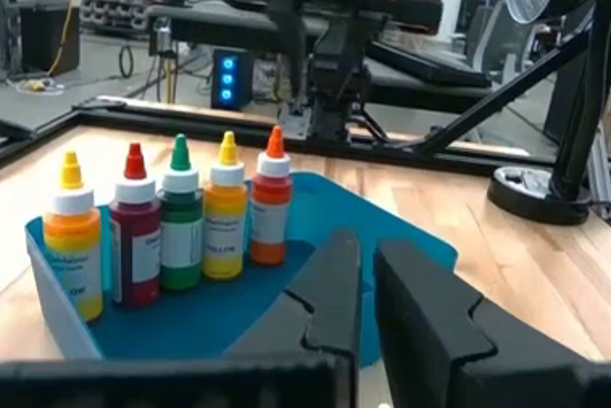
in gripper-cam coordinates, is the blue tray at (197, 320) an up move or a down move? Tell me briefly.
Shift down.
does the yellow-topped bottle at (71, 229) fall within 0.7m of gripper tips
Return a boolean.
true
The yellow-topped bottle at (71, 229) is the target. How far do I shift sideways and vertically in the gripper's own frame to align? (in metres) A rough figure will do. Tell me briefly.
It's 0.18m left and 0.10m down.
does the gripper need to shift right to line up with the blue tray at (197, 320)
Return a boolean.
false
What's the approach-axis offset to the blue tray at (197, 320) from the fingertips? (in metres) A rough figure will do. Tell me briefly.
Estimated 0.23m.
